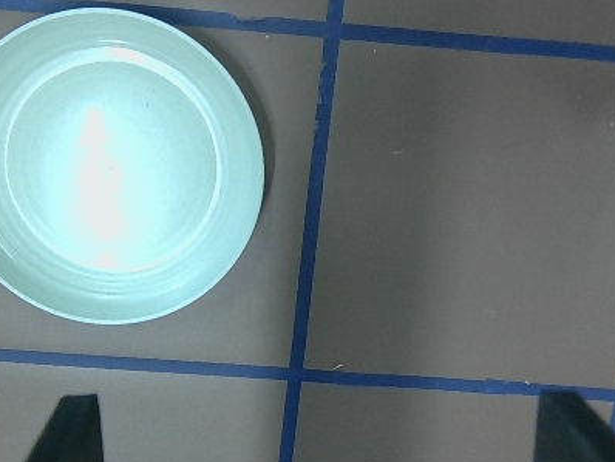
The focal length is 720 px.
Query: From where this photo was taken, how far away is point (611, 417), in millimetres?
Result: 541 millimetres
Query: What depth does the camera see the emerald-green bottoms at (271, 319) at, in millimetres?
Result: no emerald-green bottoms in this image
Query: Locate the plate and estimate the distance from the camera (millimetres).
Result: (102, 166), 458 millimetres
